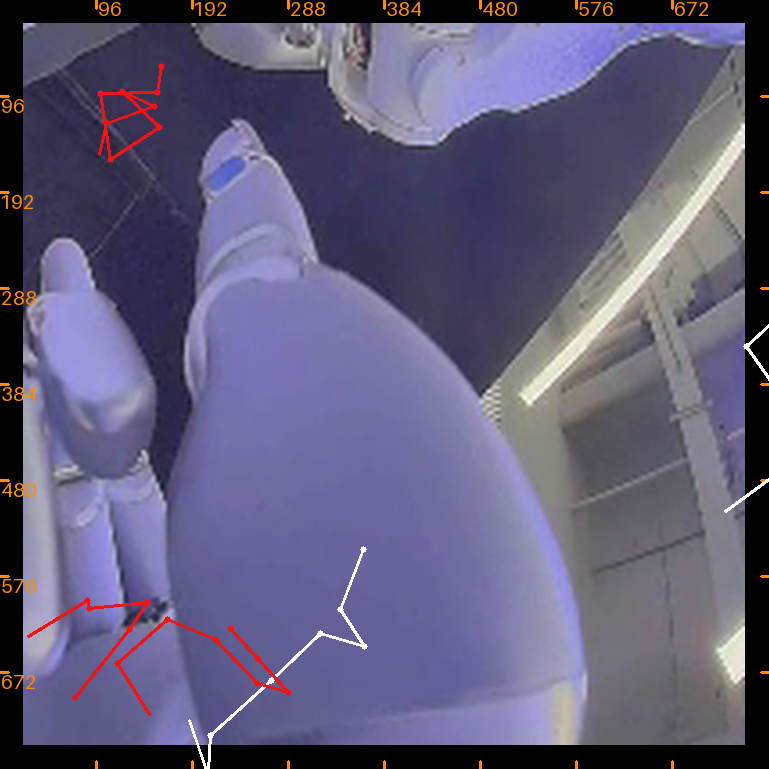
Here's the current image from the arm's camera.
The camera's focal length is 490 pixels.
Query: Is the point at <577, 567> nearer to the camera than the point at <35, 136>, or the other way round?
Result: The nearer one is the point at <35, 136>.
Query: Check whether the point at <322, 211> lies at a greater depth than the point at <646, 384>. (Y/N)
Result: N
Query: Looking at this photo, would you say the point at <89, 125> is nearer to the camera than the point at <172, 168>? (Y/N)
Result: Y
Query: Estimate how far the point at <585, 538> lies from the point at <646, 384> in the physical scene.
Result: approx 86.2 centimetres
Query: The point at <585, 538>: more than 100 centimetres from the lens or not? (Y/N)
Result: Y
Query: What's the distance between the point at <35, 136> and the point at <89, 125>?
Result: I get 12.2 centimetres.
